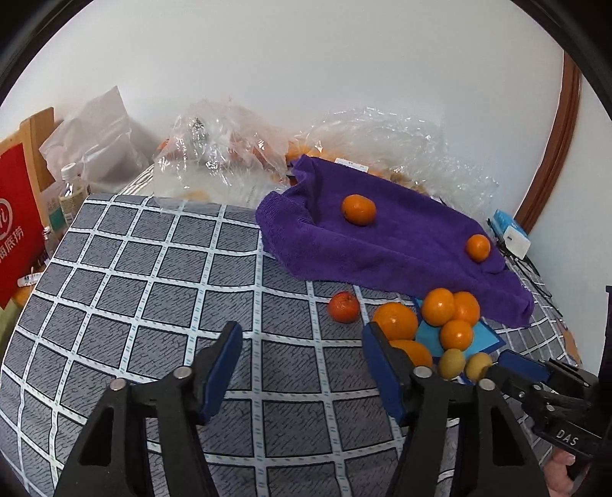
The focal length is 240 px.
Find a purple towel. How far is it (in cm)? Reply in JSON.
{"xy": [415, 226], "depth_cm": 31.7}
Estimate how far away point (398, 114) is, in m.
0.387
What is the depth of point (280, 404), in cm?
11.6
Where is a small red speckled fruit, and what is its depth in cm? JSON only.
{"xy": [343, 307], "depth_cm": 16.4}
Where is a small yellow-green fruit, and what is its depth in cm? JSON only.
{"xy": [479, 363], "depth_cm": 14.3}
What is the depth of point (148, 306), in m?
0.137
